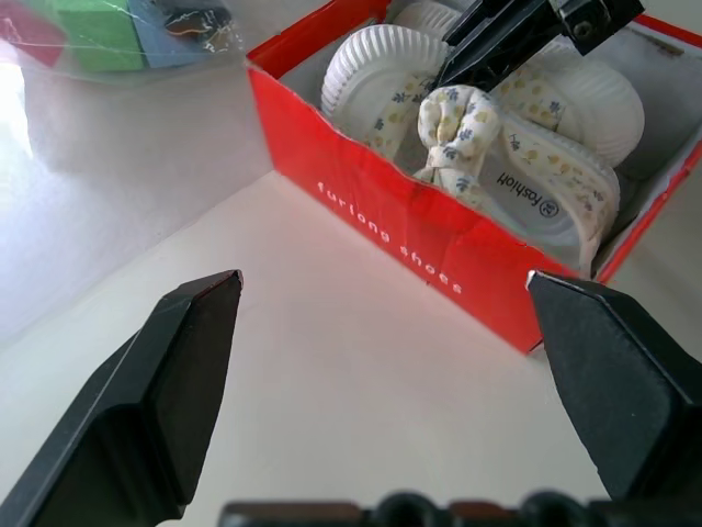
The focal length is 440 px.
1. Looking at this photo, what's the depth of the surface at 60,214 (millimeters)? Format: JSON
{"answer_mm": 273}
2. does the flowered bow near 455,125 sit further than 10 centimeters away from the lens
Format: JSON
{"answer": true}
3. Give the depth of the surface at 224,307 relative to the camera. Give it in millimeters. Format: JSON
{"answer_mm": 90}
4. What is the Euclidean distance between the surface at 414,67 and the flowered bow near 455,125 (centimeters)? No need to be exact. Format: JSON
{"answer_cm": 5}
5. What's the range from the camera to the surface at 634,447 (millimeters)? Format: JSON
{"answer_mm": 65}
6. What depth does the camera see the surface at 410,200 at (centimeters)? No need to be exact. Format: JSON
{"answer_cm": 20}
